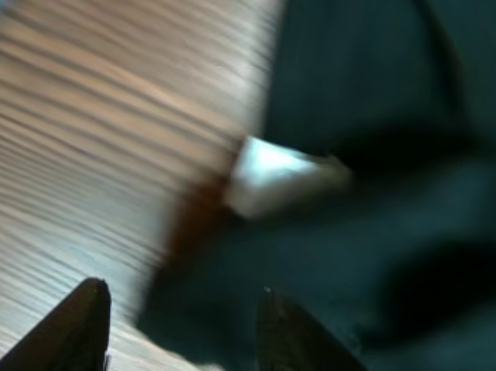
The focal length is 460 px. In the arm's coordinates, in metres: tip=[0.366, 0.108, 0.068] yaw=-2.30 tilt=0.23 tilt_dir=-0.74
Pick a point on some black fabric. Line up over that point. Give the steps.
Black fabric: pixel (459, 31)
Spot straight below the gripper: (183, 186)
Error right in the image ~ 0.091 m
Error up in the image ~ 0.057 m
Image right, in the arm's axes = (cos(yaw), sin(yaw)) = (cos(-2.30), sin(-2.30)) = (-0.666, -0.746)
Image up, in the arm's axes = (-sin(yaw), cos(yaw)) = (0.746, -0.666)
Move = error right * image right + error up * image up = 0.091 * (-0.666, -0.746) + 0.057 * (0.746, -0.666) = (-0.018, -0.106) m
New position = tip + move = (0.366, 0.108) + (-0.018, -0.106) = (0.348, 0.002) m
Distance to move = sqrt((-0.018)**2 + (-0.106)**2) = 0.108 m
Lined up before moving (within 0.02 m)? 0.108 >= 0.02, so no
